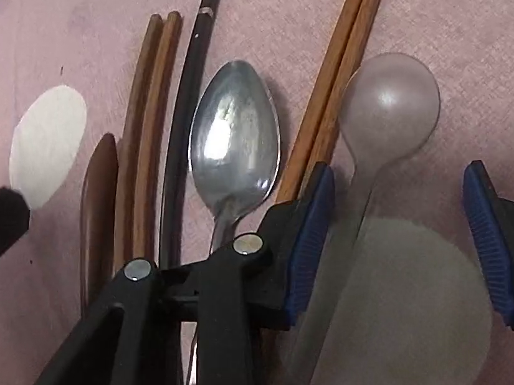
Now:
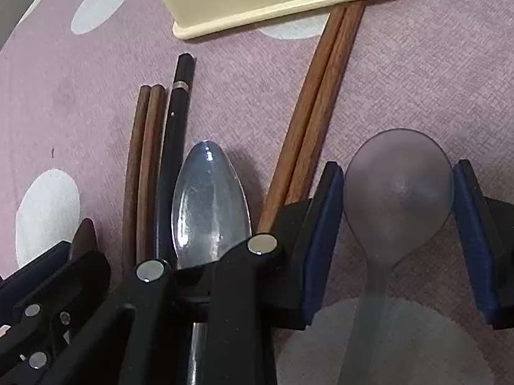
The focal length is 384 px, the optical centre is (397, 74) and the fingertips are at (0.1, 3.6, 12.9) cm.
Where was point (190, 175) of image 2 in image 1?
[215, 94]
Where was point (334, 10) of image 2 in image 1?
out of view
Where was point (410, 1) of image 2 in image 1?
out of view
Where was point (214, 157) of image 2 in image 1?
[242, 77]
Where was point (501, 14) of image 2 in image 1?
out of view
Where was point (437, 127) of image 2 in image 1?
[452, 71]
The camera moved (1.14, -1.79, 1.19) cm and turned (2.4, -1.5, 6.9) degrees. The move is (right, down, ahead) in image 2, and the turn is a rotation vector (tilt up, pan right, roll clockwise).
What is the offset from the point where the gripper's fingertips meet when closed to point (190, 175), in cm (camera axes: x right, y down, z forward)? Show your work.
Same point in image 1: (215, 94)
Lens distortion: too large to triangulate
Depth ≈ 11.7 cm
Right of the camera ≈ -7.2 cm
Down from the camera ≈ 3.5 cm
Offset = (right, down, depth) - fingertips = (-7.2, 3.5, 11.7) - (0.1, 3.6, 12.9) = (-7.3, -0.1, -1.2) cm
Is that point where the fingertips would close? no
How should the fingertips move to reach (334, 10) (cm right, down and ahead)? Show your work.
Same point in image 1: out of view, so can't triangulate
Depth ≈ 18.1 cm
Right of the camera = (x - centre x) × depth / focal length = (334 - 397) × 18.1 / 384 = -3.0 cm
Down from the camera = (y - centre y) × depth / focal length = (10 - 74) × 18.1 / 384 = -3.0 cm
Offset = (right, down, depth) - fingertips = (-3.0, -3.0, 18.1) - (0.1, 3.6, 12.9) = (-3.1, -6.6, 5.2) cm
Is that point where the fingertips would close? no
